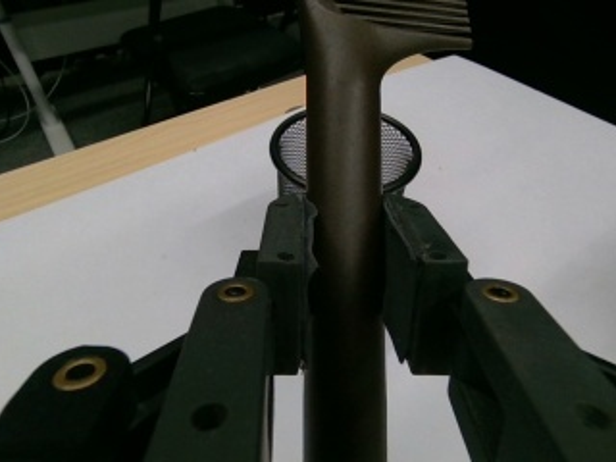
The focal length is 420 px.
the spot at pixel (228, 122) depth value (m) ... 0.48
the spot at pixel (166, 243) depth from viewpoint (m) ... 0.32
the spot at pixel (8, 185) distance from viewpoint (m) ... 0.40
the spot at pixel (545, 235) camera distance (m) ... 0.34
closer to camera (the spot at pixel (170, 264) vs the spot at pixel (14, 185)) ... spot at pixel (170, 264)
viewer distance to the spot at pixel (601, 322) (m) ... 0.28
